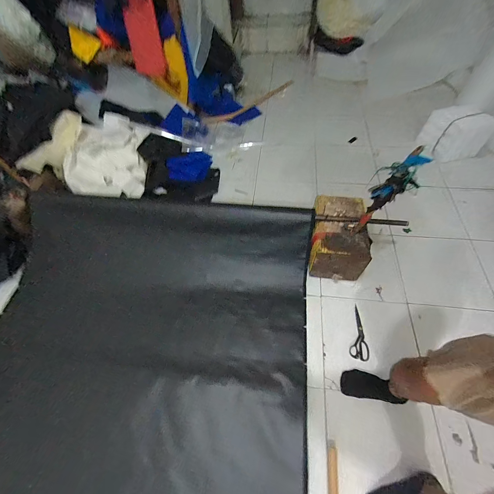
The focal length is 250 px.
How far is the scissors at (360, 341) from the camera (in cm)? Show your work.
Edge pixels: (355, 304), (355, 359)
True size across the view ≈ 25.0 cm
Size in the image = 359 - 304 = 55 px
Depth = focal length * true size / size in the image = 250 * 25.0 / 55 = 113.6 cm
